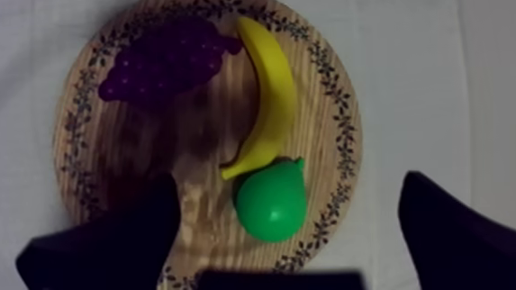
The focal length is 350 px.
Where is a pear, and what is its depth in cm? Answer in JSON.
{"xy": [273, 201], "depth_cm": 28.7}
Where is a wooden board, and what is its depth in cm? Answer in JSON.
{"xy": [71, 131], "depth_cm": 25.2}
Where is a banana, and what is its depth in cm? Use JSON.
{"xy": [269, 104], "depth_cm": 30.6}
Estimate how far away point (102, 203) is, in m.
0.27
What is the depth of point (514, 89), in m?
0.42
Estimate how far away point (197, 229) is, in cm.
30.9
